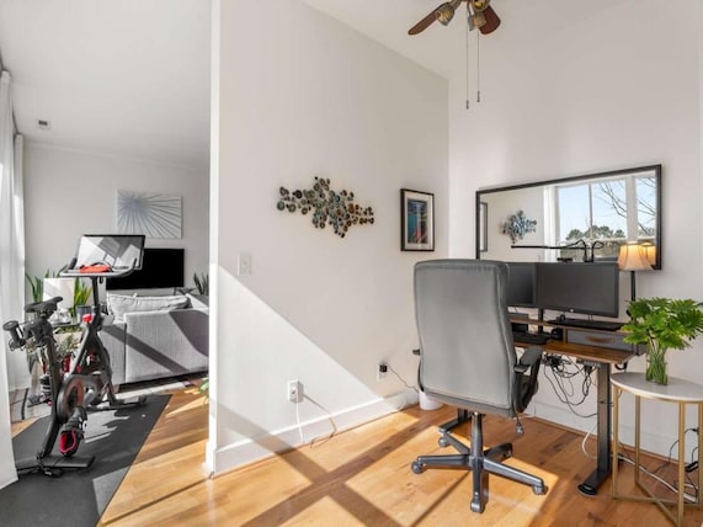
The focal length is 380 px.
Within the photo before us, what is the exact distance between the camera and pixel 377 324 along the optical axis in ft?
9.58

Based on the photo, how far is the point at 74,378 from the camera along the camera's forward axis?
2199 mm

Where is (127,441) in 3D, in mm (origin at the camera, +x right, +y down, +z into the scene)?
(-1440, 1141, 2390)

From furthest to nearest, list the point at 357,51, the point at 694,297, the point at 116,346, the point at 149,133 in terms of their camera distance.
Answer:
the point at 149,133 > the point at 116,346 > the point at 357,51 > the point at 694,297

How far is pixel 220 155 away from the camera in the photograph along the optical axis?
2.07m

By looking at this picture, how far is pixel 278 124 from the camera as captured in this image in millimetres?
2331

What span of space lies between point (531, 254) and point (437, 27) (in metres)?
1.75

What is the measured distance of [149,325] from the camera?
340 cm

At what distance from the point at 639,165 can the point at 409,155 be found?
59.6 inches

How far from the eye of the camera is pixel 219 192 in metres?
2.06

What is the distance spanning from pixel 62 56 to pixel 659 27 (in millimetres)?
4090

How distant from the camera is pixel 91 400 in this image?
7.93 feet

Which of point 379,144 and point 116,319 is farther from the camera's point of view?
point 116,319

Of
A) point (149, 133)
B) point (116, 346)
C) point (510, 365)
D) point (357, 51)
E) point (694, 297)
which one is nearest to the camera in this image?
point (510, 365)

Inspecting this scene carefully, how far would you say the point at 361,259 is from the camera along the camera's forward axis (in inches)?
111

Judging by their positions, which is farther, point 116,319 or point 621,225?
point 116,319

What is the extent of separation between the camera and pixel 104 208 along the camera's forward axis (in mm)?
5418

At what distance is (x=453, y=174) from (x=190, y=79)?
246 centimetres

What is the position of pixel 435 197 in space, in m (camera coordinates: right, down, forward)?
(0.72, -0.57, 3.33)

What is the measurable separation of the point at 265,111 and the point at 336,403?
1957 millimetres

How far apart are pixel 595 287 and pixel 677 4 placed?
1.69 meters

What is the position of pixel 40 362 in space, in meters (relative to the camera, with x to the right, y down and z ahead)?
(-2.99, 0.95, 3.54)

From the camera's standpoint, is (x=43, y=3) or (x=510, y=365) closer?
(x=510, y=365)
